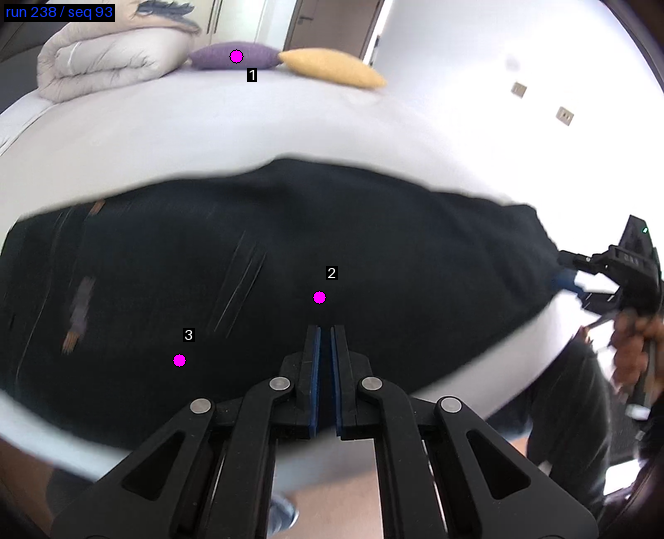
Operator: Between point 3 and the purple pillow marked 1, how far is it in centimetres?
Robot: 114.5 cm.
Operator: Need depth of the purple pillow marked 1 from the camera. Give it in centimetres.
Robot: 74.4 cm.
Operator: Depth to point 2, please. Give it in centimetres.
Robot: 16.1 cm.
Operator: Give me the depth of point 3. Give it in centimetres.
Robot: 11.7 cm.
